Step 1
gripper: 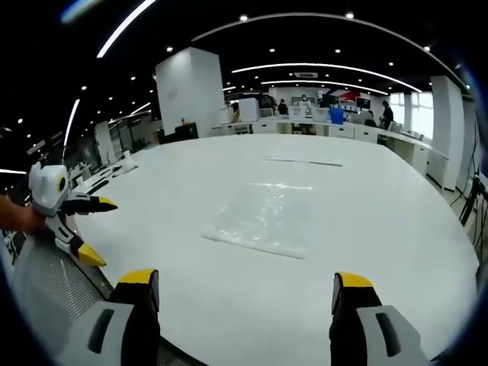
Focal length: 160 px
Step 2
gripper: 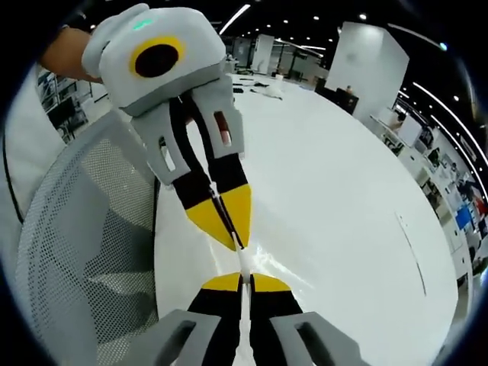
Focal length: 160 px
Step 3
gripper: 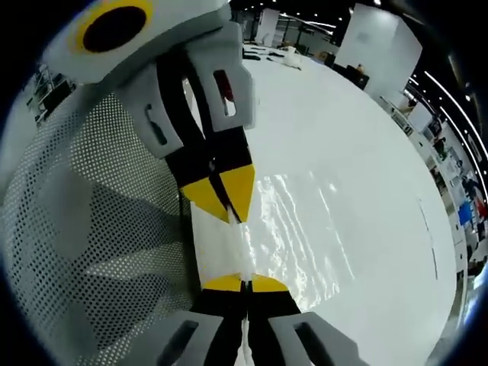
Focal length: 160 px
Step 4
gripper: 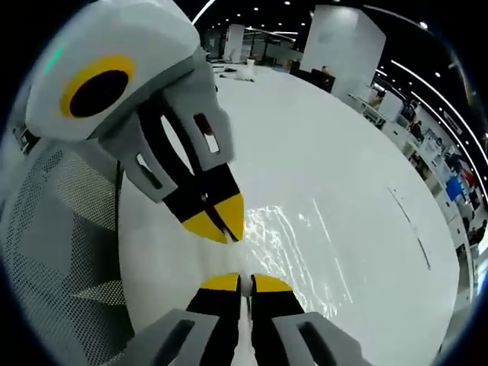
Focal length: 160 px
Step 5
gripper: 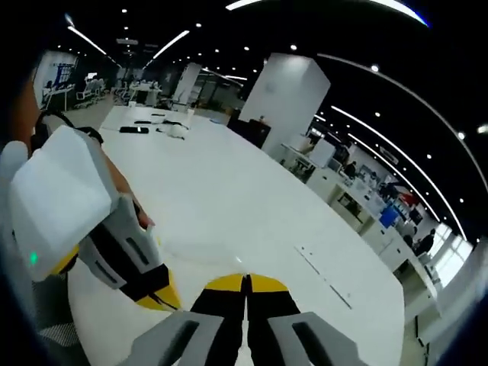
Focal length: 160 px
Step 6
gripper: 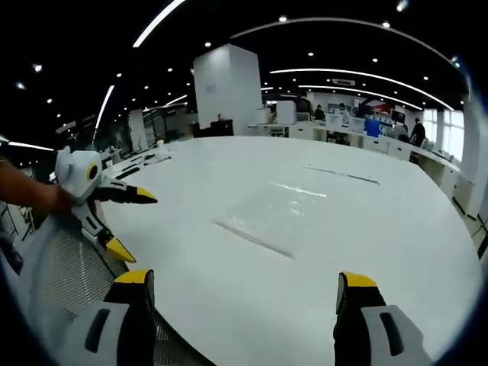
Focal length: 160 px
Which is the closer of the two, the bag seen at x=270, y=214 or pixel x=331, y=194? bag seen at x=270, y=214
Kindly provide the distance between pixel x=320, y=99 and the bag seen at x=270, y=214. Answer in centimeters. 654.4
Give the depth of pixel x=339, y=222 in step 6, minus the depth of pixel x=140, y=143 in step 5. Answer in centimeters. -28.5
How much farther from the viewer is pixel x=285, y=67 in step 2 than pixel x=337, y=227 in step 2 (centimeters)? 388.3
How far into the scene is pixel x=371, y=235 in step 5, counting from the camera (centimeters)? 161.9
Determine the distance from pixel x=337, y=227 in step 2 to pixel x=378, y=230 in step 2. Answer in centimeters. 13.6
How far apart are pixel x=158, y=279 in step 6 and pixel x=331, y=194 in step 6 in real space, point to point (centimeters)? 41.6
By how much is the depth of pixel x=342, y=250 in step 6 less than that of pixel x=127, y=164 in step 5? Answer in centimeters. 20.4
